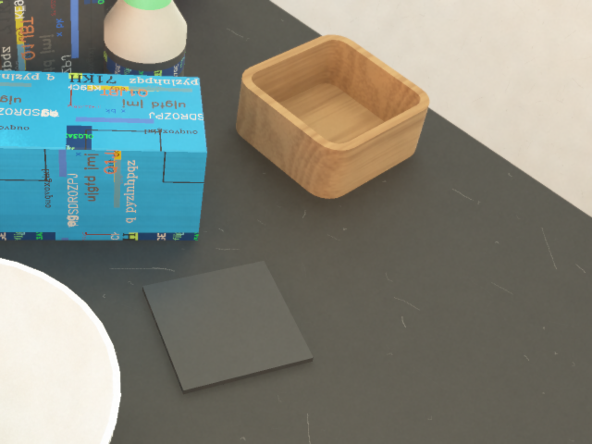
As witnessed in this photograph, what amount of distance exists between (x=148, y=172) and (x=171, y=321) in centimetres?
8.3

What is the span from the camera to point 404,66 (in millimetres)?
1040

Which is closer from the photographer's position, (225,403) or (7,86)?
(225,403)

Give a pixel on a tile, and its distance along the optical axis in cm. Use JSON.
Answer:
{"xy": [225, 326], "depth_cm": 53.4}

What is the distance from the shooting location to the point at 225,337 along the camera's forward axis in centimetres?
52.8

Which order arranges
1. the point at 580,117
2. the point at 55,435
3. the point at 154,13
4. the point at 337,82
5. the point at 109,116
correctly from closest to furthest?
the point at 55,435, the point at 109,116, the point at 154,13, the point at 337,82, the point at 580,117

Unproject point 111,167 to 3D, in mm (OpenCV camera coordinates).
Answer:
(-100, -29, 530)

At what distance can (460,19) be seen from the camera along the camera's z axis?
3.151 ft

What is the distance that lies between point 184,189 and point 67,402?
14.1 cm

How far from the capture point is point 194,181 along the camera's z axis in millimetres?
546

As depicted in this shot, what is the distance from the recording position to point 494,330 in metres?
0.56

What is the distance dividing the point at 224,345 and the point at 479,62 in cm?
54.3

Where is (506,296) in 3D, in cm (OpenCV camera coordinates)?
(12.6, 4.5, 58.5)

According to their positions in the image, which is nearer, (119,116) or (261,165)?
(119,116)

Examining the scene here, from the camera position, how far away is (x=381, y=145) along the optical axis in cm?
62.4

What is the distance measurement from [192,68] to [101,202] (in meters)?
0.18

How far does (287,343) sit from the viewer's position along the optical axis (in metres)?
0.53

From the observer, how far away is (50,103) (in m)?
0.54
